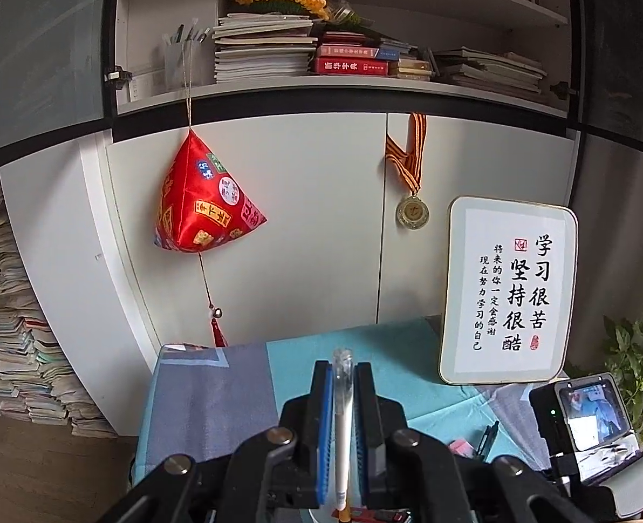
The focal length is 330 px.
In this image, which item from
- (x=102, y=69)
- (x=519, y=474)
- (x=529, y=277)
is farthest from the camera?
(x=102, y=69)

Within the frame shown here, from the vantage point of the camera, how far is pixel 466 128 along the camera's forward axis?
22.90 inches

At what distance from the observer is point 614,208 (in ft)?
1.903

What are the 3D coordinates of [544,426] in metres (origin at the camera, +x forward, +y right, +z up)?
(0.169, 0.153, -0.112)

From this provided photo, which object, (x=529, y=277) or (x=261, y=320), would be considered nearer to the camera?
(x=529, y=277)

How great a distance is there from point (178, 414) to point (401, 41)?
34.43 inches

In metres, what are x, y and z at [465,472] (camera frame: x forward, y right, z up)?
(0.062, 0.034, -0.051)

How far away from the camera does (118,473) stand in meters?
0.704

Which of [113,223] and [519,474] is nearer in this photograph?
[519,474]

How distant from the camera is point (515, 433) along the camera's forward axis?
0.301m

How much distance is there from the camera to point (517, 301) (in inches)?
14.40

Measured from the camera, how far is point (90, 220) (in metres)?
0.484

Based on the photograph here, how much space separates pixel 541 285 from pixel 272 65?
0.576m

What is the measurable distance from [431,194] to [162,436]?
0.624 metres

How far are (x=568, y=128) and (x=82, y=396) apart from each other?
1546mm

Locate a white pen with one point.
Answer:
[342, 454]

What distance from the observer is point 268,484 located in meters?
0.061

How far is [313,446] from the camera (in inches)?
2.84
